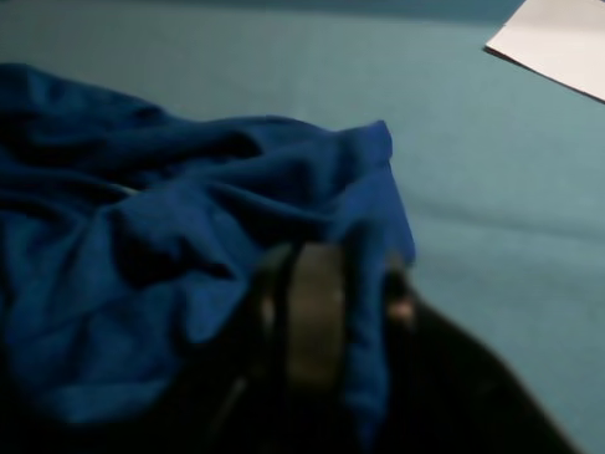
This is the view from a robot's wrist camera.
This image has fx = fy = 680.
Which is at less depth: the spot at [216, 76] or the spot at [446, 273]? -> the spot at [446, 273]
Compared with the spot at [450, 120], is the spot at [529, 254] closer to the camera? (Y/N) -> Y
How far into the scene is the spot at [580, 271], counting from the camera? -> 32.8 cm
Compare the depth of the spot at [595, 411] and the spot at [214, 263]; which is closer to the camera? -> the spot at [595, 411]
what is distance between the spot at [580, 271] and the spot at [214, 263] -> 18.0 cm
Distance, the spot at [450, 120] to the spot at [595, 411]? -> 18.3 cm
